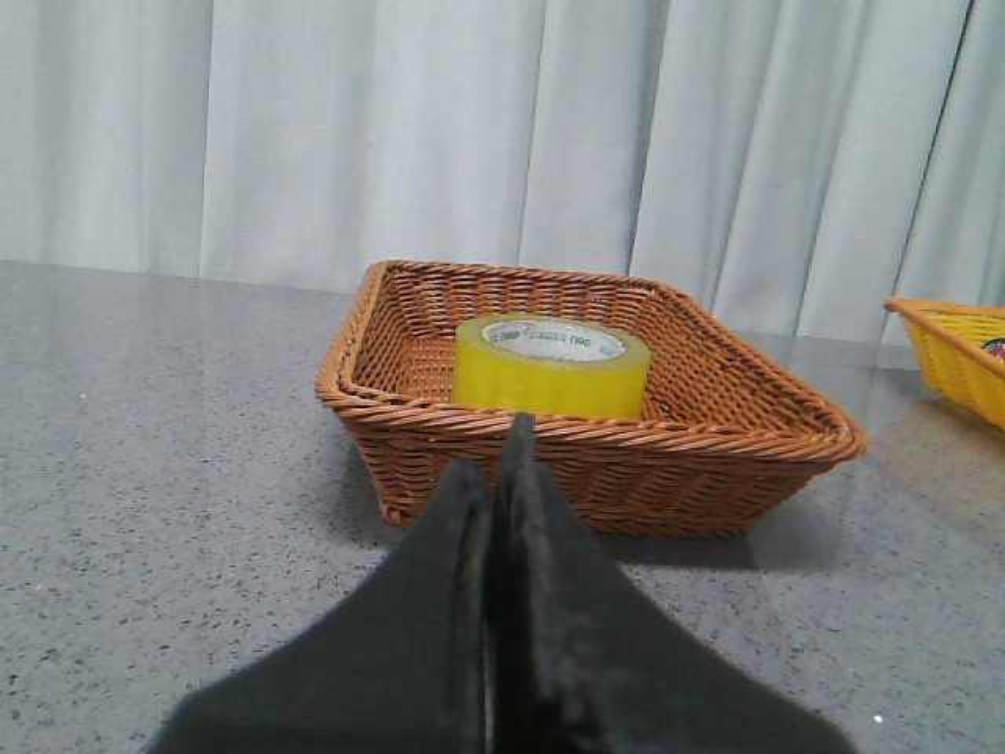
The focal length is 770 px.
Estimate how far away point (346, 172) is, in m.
0.76
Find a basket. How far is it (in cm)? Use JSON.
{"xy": [730, 435], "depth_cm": 31.5}
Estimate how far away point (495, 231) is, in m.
0.78
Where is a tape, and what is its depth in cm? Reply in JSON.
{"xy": [522, 362], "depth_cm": 39.2}
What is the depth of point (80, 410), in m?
0.43
